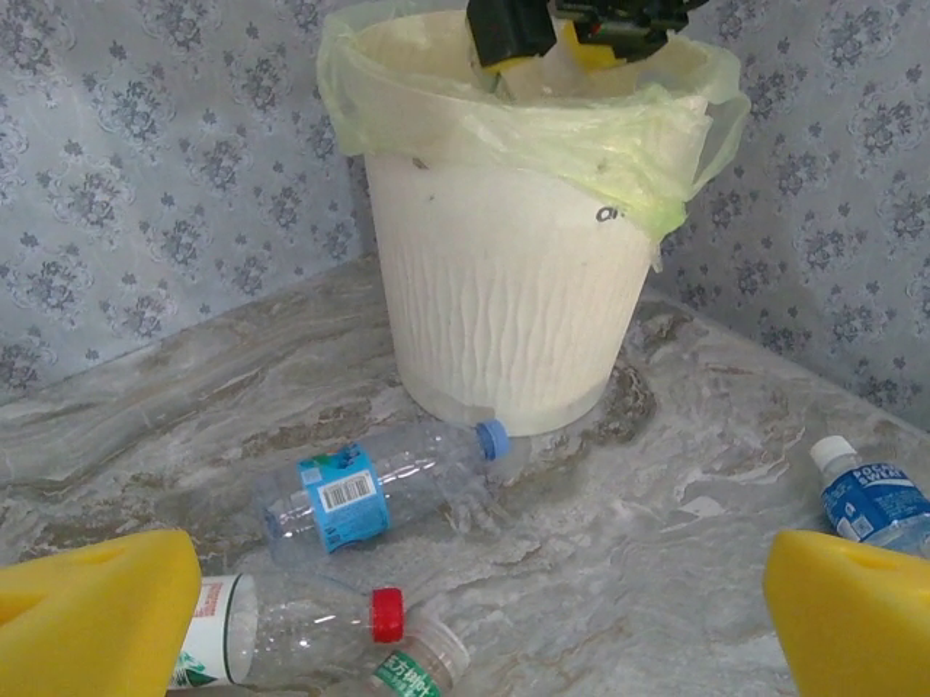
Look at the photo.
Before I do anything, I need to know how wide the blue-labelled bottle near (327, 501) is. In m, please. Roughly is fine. The span of the blue-labelled bottle near (327, 501) from edge to edge is 0.07 m.
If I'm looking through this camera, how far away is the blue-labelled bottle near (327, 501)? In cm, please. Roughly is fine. In camera coordinates, the blue-labelled bottle near (327, 501) has a depth of 39 cm.
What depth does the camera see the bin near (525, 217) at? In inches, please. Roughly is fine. From the viewpoint of this photo, the bin near (525, 217) is 14 in away.
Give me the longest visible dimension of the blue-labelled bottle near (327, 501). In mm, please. In real life, the blue-labelled bottle near (327, 501) is about 193 mm long.
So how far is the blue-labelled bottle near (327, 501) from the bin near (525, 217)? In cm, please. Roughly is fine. The Euclidean distance from the blue-labelled bottle near (327, 501) to the bin near (525, 217) measures 23 cm.
